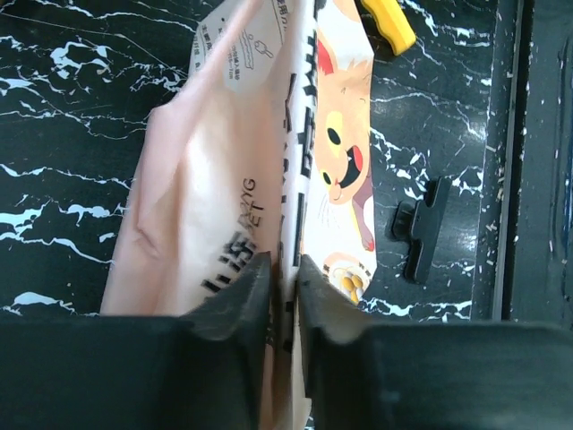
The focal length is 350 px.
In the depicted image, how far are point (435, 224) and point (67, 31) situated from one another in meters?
0.346

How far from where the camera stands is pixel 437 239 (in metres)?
0.323

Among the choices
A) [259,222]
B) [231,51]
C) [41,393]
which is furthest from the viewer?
[231,51]

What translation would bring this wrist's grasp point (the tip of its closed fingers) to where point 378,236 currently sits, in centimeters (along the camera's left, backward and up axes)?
(-8.3, -16.5, 0.3)

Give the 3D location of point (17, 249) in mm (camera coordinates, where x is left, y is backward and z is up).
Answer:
(194, -248, -22)

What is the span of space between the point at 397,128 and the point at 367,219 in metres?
0.154

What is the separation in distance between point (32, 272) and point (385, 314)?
28.0 cm

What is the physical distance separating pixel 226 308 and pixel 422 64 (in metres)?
0.343

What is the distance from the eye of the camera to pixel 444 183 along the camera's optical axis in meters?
0.327

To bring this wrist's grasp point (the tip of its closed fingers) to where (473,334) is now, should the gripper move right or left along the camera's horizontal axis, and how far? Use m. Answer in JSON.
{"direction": "right", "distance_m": 0.020}

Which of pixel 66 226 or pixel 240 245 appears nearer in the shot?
pixel 240 245

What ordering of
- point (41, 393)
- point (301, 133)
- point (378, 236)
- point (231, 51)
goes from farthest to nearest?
point (378, 236) → point (231, 51) → point (301, 133) → point (41, 393)

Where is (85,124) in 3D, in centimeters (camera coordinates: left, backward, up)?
(15.6, -26.6, 7.2)

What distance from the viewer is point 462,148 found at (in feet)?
1.129

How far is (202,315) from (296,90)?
0.279 ft

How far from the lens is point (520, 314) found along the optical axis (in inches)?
13.35

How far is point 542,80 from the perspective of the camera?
375 mm

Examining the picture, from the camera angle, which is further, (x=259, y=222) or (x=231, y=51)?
(x=231, y=51)

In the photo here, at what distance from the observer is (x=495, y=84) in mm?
365

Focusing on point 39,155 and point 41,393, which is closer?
point 41,393

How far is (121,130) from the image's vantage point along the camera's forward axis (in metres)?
0.272

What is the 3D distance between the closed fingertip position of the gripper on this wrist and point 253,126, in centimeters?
6.0

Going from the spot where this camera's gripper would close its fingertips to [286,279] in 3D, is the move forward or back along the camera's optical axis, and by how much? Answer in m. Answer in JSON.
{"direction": "back", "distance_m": 0.039}

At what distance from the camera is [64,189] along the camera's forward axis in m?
0.258

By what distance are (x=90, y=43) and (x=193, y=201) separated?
21.8 centimetres

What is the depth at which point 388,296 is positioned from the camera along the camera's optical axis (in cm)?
31.0

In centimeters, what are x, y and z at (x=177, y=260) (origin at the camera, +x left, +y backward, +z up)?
(4.5, -14.3, -1.7)
